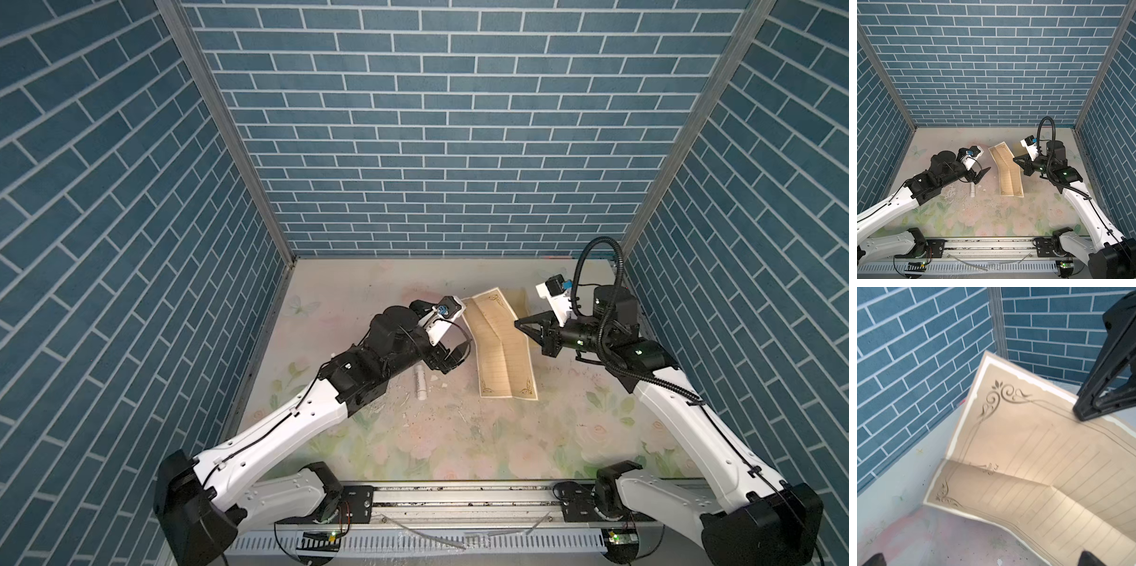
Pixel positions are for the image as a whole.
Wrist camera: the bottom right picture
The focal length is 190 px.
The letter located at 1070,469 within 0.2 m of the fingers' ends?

Yes.

